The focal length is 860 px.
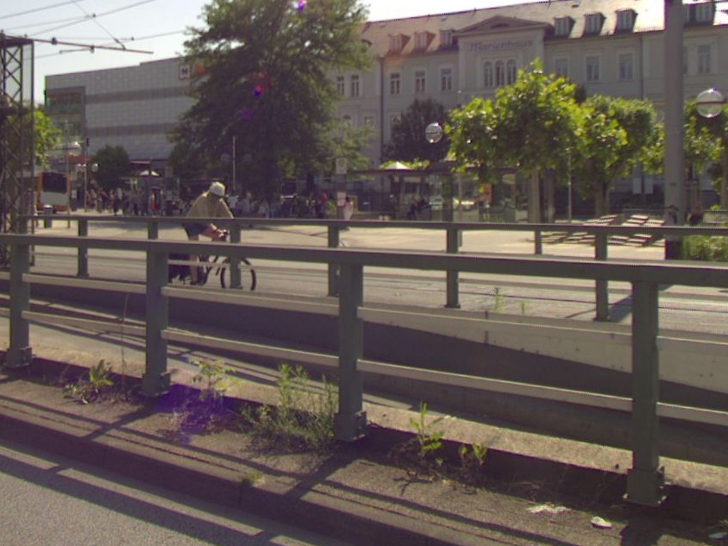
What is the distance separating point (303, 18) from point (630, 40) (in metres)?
31.5

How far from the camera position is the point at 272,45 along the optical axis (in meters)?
51.4

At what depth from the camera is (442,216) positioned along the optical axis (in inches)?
1755

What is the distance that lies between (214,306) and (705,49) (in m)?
64.8

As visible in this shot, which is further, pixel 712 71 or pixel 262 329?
pixel 712 71

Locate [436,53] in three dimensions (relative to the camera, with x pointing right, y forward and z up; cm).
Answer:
(644, 7774, 1896)

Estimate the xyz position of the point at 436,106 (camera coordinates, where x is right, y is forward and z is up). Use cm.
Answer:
(635, 7796, 1438)

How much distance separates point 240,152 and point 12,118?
36661mm

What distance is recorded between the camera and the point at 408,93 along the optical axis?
259 ft

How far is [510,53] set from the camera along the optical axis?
74424 mm

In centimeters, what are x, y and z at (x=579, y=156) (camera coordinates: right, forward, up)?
(537, 2320, 294)

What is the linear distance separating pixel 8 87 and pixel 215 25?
39909 millimetres

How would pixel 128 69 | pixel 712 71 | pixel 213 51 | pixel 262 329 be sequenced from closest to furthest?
pixel 262 329
pixel 128 69
pixel 213 51
pixel 712 71

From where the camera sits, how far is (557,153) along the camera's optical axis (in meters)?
22.6

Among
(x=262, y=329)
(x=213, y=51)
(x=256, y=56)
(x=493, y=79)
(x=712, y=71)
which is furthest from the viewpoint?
(x=493, y=79)

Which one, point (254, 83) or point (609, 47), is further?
point (609, 47)

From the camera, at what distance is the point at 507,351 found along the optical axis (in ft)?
29.5

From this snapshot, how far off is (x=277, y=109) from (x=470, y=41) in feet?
100

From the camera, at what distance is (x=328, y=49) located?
48.3 metres

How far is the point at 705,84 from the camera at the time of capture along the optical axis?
69361 millimetres

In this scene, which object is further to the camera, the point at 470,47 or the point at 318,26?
the point at 470,47

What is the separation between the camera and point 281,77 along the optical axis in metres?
49.0

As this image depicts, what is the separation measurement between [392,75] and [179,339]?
70594 millimetres
